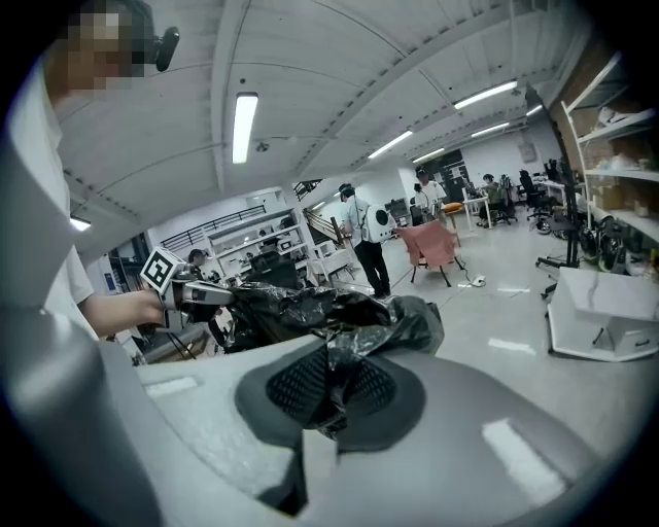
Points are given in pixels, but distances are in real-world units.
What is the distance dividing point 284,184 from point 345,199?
8.621ft

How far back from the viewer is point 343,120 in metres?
2.094

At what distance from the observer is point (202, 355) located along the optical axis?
6.420 ft

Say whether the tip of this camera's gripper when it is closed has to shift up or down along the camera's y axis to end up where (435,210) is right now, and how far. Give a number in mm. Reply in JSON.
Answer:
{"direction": "up", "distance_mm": 849}

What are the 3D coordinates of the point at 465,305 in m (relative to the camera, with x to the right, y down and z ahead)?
(1.372, 0.457, 1.284)

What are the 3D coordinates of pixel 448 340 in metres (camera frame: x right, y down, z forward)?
(0.963, 0.661, 1.039)

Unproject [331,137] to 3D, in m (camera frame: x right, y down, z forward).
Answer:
(-0.031, -2.302, 2.453)

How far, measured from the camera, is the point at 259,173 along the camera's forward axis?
127.31 inches

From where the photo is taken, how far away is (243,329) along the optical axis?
10.75 inches

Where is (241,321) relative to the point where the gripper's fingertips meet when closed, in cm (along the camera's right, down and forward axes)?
(-18.0, 7.2, 17.5)

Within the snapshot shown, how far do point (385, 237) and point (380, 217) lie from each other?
227mm

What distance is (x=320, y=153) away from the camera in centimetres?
296.6

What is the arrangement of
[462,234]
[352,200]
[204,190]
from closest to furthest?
1. [352,200]
2. [204,190]
3. [462,234]

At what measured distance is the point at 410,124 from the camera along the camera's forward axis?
2839 mm

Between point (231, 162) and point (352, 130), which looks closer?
point (231, 162)

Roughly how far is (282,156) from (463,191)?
4.355 meters

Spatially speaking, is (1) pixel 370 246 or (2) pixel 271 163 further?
(2) pixel 271 163

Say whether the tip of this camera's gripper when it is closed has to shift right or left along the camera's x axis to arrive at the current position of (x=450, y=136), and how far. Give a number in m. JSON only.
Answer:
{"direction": "right", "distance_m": 3.801}

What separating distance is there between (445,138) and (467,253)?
170.08 inches

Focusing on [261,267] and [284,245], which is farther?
[284,245]

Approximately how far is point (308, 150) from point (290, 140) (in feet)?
4.002

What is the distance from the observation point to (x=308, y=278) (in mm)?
3222

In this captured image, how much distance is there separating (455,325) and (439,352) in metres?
0.341

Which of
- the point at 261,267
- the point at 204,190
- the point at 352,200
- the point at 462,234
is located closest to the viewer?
the point at 261,267

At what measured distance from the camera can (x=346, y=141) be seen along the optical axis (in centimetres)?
306.3

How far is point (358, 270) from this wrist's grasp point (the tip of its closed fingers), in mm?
3612

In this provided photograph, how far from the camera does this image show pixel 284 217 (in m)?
3.610
